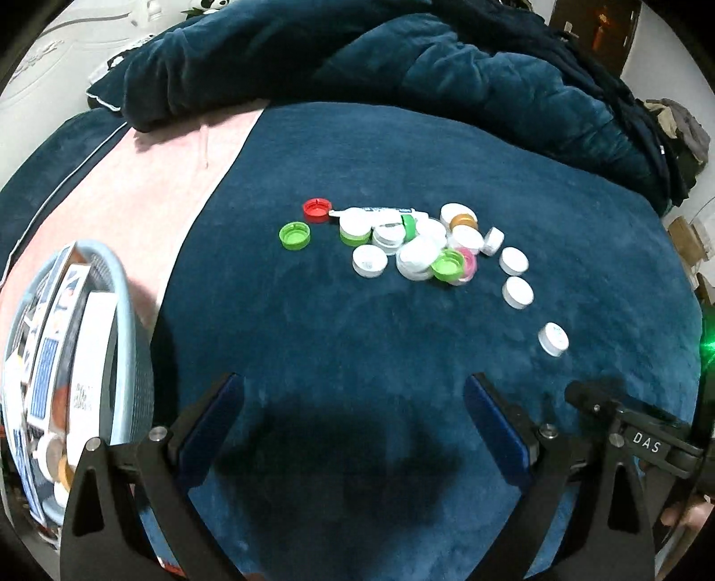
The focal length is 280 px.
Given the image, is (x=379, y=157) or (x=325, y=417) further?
(x=379, y=157)

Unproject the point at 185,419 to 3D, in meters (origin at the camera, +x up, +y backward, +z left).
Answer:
(-0.041, -0.071, 0.056)

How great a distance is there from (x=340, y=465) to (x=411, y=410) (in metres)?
0.07

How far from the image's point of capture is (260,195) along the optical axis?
0.965 ft

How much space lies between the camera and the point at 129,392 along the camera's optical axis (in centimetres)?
11.1

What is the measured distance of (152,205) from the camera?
11.05 inches

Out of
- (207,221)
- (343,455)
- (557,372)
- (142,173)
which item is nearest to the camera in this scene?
(343,455)

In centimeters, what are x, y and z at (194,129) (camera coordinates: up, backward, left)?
(33.1, -40.0, 32.1)

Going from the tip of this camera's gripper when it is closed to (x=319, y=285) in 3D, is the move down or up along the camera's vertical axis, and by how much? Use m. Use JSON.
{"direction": "up", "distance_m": 0.044}

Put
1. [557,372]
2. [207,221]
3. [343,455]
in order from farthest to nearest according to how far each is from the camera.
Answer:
[207,221] → [557,372] → [343,455]

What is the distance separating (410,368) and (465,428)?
68 millimetres

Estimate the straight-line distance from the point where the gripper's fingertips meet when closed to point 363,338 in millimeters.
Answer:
88

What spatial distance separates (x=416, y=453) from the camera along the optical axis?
0.18 m

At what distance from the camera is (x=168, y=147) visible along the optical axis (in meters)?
0.37

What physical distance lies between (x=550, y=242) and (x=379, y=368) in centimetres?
28.2

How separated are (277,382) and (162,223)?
239 mm

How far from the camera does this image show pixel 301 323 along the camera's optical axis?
221 millimetres

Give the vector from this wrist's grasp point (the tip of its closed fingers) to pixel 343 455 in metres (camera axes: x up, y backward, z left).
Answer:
(-0.079, -0.042, 0.009)

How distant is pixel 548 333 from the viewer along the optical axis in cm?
21.3

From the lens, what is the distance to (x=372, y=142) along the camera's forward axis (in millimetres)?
361

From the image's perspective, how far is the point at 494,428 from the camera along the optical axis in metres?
0.08

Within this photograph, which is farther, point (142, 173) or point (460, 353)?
point (142, 173)

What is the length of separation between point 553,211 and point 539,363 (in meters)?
0.26

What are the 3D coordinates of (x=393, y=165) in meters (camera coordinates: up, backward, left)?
(0.175, -0.336, -0.050)

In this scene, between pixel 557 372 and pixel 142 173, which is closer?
pixel 557 372

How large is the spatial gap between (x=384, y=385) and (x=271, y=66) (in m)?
0.53

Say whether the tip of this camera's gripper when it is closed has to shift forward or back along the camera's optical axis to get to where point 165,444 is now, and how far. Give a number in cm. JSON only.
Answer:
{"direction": "back", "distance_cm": 7.2}
